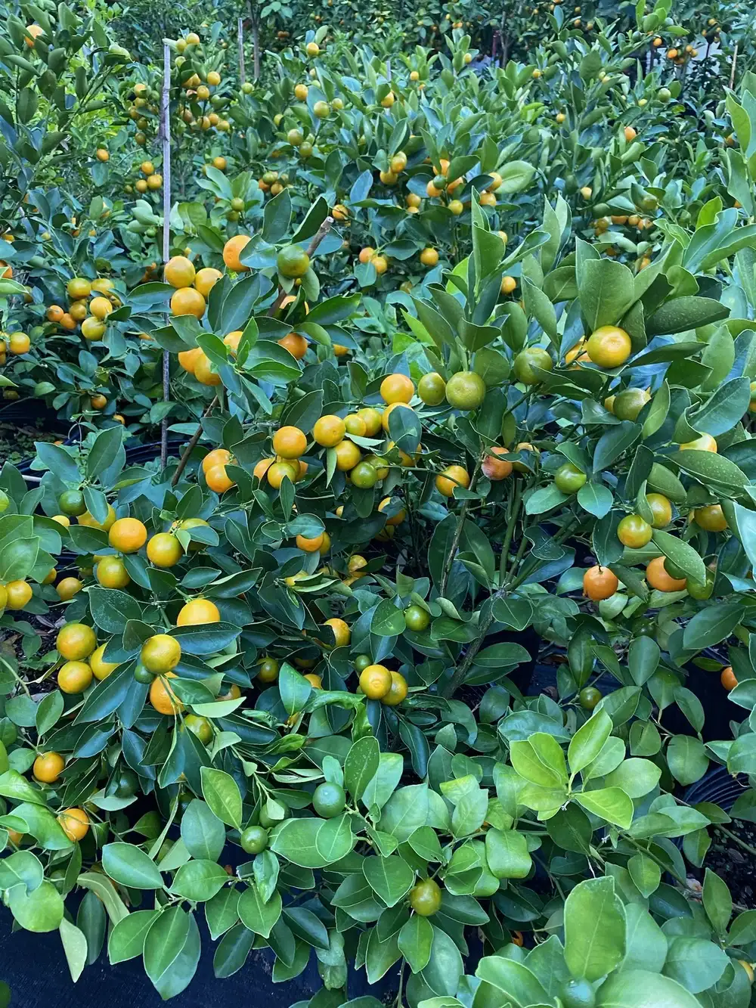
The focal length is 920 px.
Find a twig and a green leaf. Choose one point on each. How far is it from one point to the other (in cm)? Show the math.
Twig: at (310, 253), depth ≈ 111.6 cm
Green leaf: at (594, 929), depth ≈ 70.0 cm
Difference across the image ≈ 67.3 cm
Depth difference = 111.6 − 70.0 = 41.6 cm
Total distance = √(difference across the image² + depth difference²) = √(67.3² + 41.6²) = 79.1 cm
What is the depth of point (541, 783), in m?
0.86
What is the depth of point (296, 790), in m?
0.99
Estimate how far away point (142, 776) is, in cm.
108.5
